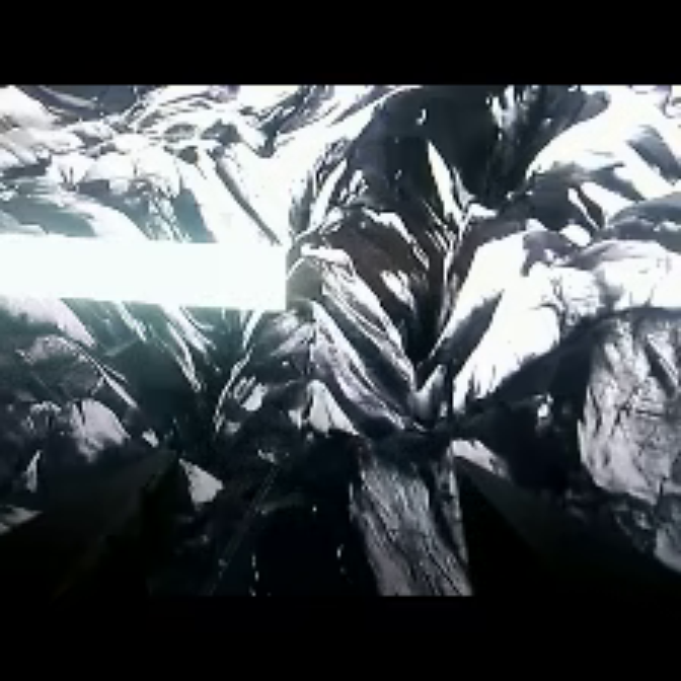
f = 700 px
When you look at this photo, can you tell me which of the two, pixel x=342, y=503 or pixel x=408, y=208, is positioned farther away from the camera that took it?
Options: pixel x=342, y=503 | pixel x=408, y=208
pixel x=342, y=503

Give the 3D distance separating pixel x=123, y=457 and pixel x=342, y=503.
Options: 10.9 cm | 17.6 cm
10.9 cm

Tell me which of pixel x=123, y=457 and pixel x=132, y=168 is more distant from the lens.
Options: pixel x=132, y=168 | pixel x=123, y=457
pixel x=123, y=457

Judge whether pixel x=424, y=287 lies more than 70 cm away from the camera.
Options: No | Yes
No

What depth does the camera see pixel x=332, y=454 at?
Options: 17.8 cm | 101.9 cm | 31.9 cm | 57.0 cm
31.9 cm

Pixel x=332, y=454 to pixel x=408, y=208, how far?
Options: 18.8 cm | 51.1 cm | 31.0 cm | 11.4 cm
11.4 cm

